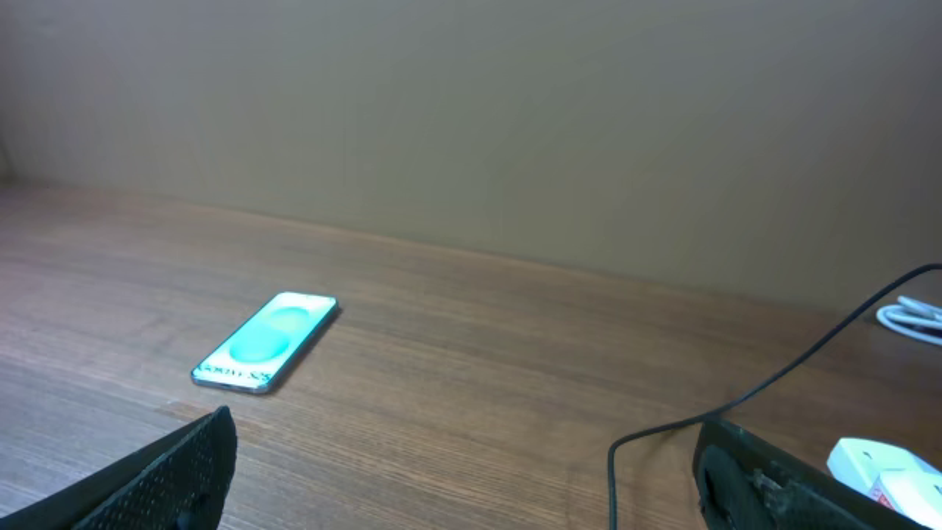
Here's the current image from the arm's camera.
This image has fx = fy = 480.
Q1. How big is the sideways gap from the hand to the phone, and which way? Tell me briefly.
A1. Should be 181 mm left.

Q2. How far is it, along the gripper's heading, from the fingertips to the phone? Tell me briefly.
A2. 245 mm in the pointing direction.

